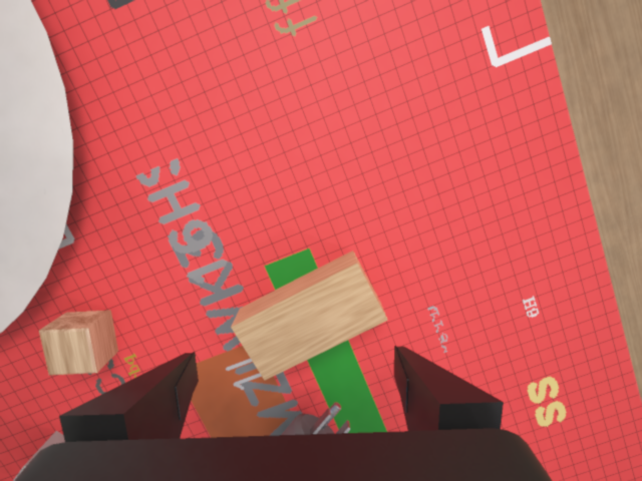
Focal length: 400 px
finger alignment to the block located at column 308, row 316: Right 0.5 centimetres; up 0.1 centimetres.
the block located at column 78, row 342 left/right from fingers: Left 10.8 centimetres.
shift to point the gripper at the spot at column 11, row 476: Left 17.5 centimetres; down 11.3 centimetres.
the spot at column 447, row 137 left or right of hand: Right.
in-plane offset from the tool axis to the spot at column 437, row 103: Right 6.8 centimetres; up 10.1 centimetres.
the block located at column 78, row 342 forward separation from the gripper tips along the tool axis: 3.8 centimetres.
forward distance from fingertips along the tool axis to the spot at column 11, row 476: 5.8 centimetres.
